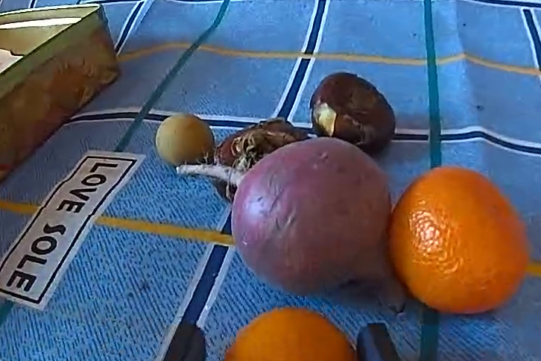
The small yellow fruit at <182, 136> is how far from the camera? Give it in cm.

19.7 cm

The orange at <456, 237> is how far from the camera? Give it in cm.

12.3 cm

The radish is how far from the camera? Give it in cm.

12.6 cm

